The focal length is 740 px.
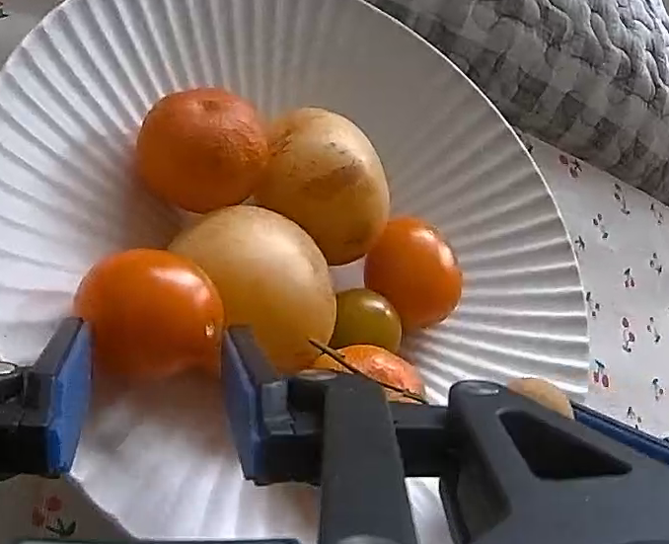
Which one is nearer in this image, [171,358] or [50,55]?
[171,358]

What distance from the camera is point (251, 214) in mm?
193

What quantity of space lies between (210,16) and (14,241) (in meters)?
0.11

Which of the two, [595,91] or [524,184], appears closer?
[524,184]

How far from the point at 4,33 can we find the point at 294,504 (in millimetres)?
177

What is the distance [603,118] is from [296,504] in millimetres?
278

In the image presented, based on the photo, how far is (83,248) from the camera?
186 millimetres

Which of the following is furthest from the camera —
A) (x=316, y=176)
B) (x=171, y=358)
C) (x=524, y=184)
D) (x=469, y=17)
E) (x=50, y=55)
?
(x=469, y=17)

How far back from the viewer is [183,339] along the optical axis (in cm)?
15.5

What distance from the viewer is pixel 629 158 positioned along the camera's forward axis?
39.4cm

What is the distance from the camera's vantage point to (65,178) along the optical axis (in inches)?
7.31

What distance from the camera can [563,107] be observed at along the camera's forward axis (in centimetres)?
36.1

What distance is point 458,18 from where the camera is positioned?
31.4cm

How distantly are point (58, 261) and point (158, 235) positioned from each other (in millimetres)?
40

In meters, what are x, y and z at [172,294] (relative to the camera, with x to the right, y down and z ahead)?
(-0.034, 0.005, 0.154)

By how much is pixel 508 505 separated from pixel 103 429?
0.362 feet

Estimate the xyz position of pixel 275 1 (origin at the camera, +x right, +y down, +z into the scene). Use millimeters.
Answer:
(-19, -95, 248)

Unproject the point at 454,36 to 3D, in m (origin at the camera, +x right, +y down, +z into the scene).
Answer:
(0.057, -0.103, 0.318)

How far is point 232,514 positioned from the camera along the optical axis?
0.564 feet

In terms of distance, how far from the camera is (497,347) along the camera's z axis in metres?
0.25

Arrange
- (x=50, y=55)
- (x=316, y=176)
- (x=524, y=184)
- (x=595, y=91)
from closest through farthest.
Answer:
(x=50, y=55) < (x=316, y=176) < (x=524, y=184) < (x=595, y=91)

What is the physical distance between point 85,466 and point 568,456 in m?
0.10

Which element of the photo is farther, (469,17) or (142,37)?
(469,17)
